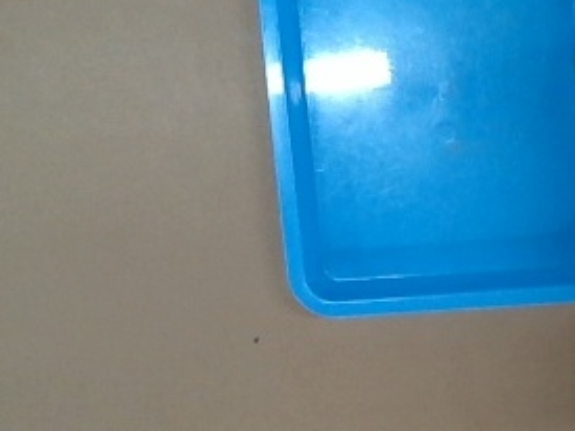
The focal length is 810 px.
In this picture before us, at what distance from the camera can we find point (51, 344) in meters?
0.735

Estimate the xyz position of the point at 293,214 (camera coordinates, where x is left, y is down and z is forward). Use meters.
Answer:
(-0.007, 0.000, 0.647)

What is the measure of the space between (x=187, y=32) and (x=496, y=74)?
248 mm

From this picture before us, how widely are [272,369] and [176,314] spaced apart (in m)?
0.092

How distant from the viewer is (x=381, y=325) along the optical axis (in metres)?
0.666

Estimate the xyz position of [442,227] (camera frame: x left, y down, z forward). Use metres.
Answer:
(-0.125, 0.009, 0.646)

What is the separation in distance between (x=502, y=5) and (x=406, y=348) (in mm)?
285

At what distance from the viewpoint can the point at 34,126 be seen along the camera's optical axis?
717mm

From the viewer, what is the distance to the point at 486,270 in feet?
2.097

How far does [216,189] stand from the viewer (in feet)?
2.252

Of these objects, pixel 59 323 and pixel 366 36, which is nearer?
pixel 366 36

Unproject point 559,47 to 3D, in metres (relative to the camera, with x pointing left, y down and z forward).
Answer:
(-0.210, -0.132, 0.609)

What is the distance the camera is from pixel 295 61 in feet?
2.137

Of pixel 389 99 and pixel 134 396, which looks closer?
pixel 389 99

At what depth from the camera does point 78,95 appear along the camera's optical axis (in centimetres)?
70.5

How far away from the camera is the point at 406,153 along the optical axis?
646 millimetres

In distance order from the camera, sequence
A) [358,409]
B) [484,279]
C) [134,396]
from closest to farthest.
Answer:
1. [484,279]
2. [358,409]
3. [134,396]

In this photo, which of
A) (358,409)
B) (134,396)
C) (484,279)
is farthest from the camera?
(134,396)

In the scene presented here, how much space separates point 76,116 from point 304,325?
25.2 cm

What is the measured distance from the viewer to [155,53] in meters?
0.686

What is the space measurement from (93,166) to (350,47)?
0.768 ft

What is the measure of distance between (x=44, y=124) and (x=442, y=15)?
33.6 centimetres

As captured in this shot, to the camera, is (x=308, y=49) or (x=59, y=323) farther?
(x=59, y=323)
